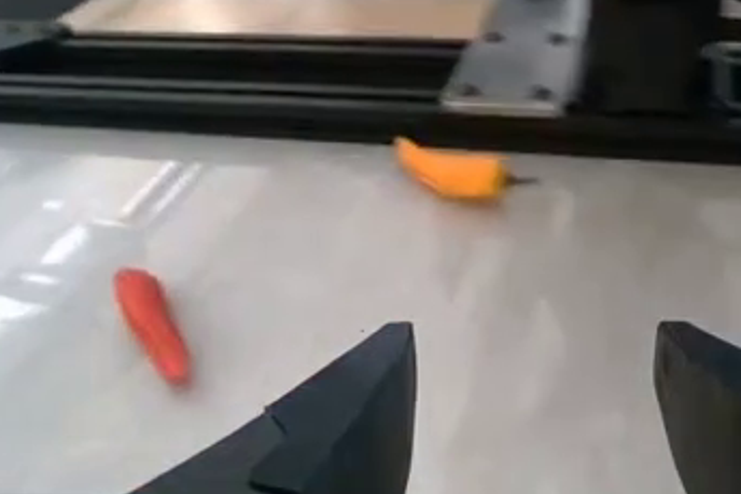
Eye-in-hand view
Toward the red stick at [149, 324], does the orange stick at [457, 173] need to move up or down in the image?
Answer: Down.
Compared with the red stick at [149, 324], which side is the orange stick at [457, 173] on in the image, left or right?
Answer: Right.
